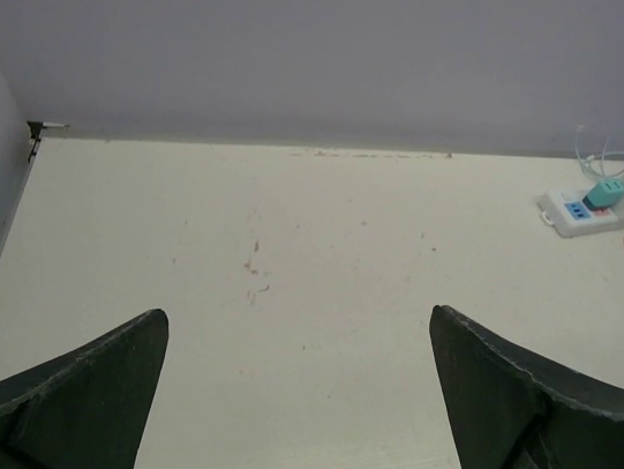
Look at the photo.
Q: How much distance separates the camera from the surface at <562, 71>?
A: approx. 71.8 centimetres
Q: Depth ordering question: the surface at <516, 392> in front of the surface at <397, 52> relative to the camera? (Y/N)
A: Y
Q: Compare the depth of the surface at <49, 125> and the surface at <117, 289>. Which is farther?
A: the surface at <49, 125>
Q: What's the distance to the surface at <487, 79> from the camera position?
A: approx. 71.6 centimetres
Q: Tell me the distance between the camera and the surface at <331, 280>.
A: approx. 59.3 centimetres
